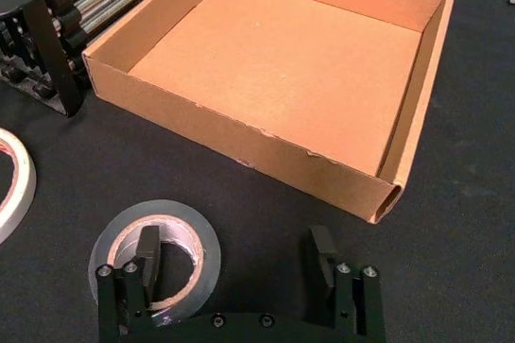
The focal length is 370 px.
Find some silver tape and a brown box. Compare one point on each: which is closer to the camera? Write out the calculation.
Silver tape: at (184, 229), depth ≈ 18.6 cm
Brown box: at (291, 60), depth ≈ 28.9 cm
Compare the depths: 18.6 < 28.9
Answer: silver tape
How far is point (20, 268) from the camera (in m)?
0.19
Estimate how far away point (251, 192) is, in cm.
21.7
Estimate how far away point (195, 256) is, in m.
0.18
